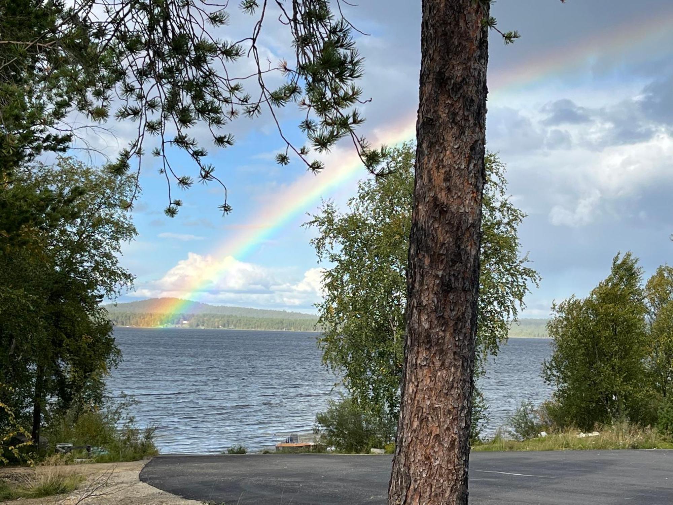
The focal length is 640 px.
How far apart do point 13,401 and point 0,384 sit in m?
9.86

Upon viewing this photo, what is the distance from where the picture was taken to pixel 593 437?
64.4ft

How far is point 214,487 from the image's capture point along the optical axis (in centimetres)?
1115

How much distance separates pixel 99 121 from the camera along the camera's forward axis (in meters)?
6.76

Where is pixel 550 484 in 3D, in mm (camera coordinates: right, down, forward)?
(3741, 4065, 11281)

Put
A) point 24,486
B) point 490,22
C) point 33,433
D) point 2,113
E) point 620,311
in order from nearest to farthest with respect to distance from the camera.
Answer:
point 490,22, point 2,113, point 24,486, point 33,433, point 620,311

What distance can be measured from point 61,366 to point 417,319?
2059cm

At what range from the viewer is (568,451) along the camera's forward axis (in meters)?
17.3

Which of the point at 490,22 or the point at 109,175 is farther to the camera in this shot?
the point at 109,175

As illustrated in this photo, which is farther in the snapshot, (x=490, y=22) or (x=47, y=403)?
(x=47, y=403)

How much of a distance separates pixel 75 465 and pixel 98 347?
26.9ft

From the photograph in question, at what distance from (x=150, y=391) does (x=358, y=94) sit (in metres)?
59.9

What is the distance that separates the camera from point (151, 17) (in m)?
6.59

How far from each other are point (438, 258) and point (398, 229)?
56.2 ft

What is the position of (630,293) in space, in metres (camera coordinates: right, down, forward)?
(11.99, 1.65, 26.27)

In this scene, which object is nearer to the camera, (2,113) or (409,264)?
(409,264)

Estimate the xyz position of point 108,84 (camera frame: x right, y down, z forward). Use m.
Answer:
(-2.42, -1.79, 6.84)

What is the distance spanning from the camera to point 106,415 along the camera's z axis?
21219 mm

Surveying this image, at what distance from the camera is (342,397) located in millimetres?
24484

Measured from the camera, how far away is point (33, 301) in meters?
16.0

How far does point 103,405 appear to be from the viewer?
2341 centimetres

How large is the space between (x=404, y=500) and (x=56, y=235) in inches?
749

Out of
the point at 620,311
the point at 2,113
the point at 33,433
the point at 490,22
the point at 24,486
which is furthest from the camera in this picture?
the point at 620,311
